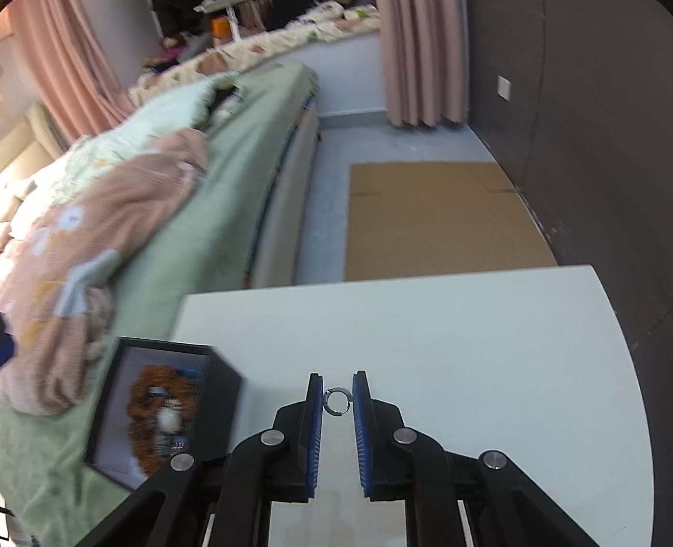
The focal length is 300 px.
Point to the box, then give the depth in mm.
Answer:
(220, 407), 183 mm

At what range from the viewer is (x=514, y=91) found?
82.9cm

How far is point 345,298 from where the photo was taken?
0.862 feet

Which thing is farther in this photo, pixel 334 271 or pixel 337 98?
pixel 337 98

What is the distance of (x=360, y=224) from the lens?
1007 millimetres

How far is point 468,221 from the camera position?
3.071 feet

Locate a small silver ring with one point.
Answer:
[336, 401]

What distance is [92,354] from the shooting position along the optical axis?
25.5 cm

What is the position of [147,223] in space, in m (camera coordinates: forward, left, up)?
(0.398, 0.298, 0.086)

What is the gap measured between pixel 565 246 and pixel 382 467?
0.96m

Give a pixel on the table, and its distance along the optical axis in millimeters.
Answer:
(480, 350), 209 millimeters

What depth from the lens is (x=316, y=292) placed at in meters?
0.27

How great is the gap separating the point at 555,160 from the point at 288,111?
86.1 cm

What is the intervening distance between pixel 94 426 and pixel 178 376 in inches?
3.58

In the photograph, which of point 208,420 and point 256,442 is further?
point 208,420

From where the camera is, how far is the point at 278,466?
63 millimetres

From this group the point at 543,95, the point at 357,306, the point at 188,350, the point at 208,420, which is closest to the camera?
the point at 208,420

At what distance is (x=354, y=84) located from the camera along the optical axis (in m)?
1.37

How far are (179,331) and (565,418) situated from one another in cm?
35.9

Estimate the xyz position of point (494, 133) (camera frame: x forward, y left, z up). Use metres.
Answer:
(1.119, -0.723, 0.667)
